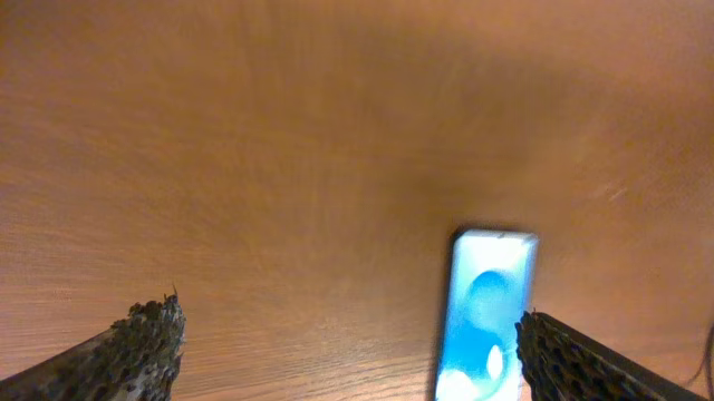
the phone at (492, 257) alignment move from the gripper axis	Right by 10.2 cm, down by 8.6 cm
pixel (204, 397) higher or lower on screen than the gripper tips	Lower
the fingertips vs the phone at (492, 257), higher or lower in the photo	Lower
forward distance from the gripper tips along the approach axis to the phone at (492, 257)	15.5 cm
